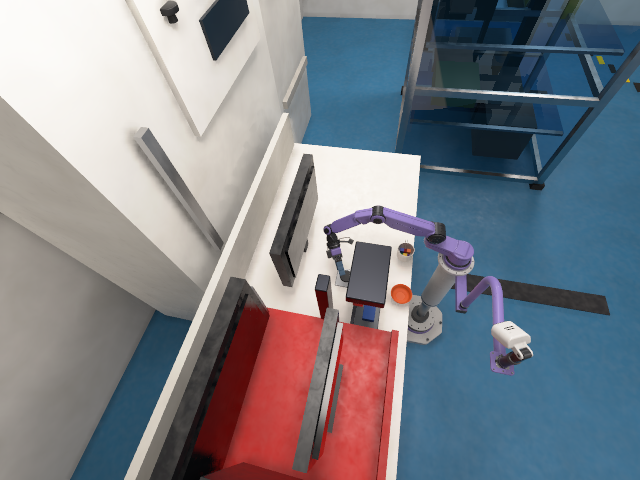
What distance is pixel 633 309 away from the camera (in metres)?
2.251

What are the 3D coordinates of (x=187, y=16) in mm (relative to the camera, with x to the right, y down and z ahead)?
(-504, -850, 1169)

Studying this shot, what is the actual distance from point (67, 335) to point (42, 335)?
0.149 metres

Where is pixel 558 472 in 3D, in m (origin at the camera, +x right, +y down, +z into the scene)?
(1.399, 1.363, 1.802)

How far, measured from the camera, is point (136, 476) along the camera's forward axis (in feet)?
3.494

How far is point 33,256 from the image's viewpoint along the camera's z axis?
1.539m

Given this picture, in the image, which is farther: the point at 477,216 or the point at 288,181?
the point at 477,216

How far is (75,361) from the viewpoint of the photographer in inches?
73.21

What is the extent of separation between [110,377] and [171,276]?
1219mm

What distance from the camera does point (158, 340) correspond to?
7.788 feet

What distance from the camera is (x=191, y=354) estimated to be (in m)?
1.298

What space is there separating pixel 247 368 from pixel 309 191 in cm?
87.0

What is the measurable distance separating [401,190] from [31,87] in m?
1.766

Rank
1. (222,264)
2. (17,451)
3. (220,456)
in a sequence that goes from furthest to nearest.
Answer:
(17,451) → (222,264) → (220,456)

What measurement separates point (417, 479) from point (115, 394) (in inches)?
82.54

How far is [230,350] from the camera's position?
1056 mm

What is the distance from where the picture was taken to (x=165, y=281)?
1645 millimetres

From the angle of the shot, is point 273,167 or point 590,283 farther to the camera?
point 590,283

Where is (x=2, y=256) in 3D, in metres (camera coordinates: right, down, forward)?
(-1.457, 0.076, 1.410)

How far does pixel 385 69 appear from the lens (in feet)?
13.272

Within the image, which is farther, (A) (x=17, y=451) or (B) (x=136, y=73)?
(A) (x=17, y=451)

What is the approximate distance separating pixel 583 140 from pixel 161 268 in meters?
4.016

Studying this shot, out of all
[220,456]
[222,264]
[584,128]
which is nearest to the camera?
[220,456]
